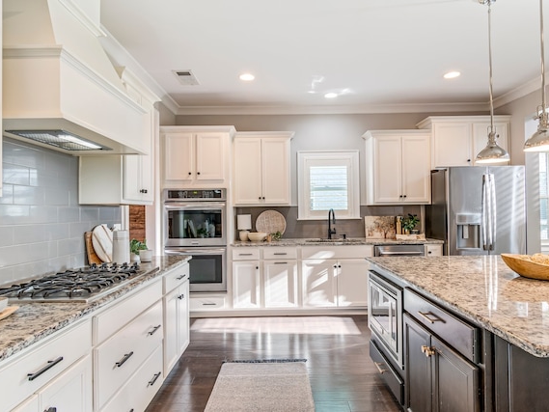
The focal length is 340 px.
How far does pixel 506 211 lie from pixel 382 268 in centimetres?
254

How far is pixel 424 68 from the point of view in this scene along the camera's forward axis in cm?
351

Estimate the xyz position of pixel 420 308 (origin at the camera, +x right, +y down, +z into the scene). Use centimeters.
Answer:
(78, 55, 181)

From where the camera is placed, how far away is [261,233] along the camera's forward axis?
4.38m

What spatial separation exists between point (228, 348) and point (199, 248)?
1.30 meters

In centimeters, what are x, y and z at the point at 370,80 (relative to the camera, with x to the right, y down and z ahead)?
(108, -142, 381)

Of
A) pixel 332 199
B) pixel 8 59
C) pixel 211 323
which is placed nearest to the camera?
pixel 8 59

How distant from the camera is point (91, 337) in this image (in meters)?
1.54

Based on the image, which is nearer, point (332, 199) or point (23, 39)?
point (23, 39)

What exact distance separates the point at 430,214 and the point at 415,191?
387 millimetres

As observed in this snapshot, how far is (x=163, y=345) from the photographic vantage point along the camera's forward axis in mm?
2479

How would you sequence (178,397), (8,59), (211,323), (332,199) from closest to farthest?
1. (8,59)
2. (178,397)
3. (211,323)
4. (332,199)

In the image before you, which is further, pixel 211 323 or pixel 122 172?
pixel 211 323

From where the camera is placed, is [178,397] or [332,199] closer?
[178,397]

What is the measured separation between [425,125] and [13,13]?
4.38 metres

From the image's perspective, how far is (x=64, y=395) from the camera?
133 centimetres

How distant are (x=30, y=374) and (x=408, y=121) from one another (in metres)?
4.86

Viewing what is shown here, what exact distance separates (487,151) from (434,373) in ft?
5.37

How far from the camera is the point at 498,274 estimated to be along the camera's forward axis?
199 centimetres

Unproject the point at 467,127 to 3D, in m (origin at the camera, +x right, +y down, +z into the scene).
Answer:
(2.46, -1.00, 4.27)

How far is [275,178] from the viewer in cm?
444

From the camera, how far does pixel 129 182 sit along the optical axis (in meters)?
2.63

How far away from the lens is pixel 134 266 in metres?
2.33
